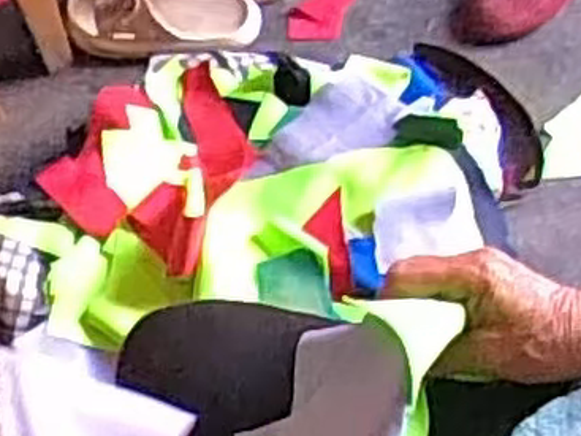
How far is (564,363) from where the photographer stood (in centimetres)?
55.2

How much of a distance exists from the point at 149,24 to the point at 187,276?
0.362 m

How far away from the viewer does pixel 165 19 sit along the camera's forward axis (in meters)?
1.255

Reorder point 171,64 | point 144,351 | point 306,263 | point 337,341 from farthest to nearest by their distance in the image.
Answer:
point 171,64 > point 306,263 > point 144,351 > point 337,341

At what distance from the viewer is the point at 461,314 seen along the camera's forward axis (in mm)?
557

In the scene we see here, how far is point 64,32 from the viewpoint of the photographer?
1.197 m

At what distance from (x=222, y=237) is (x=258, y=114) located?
0.460ft

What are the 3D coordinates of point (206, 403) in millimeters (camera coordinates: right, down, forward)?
(-50, 111, 661)

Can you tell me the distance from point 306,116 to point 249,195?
10.6cm

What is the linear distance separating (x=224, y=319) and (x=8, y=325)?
424 millimetres

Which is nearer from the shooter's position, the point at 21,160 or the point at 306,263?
the point at 306,263

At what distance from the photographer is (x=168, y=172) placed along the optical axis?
1090 millimetres

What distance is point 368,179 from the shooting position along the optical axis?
103.7cm

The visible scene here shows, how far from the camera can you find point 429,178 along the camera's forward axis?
1020 millimetres

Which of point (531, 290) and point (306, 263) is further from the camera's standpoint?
point (306, 263)

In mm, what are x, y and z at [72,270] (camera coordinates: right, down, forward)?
(-206, 49, 1040)

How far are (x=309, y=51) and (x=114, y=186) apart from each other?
0.951ft

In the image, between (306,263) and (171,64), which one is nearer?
(306,263)

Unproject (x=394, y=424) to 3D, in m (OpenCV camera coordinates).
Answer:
(0.052, 0.102, 0.545)

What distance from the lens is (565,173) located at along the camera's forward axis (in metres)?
1.149

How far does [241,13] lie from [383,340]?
79.5 centimetres

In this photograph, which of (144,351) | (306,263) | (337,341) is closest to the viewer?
(337,341)

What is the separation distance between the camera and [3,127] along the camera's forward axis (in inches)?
48.31
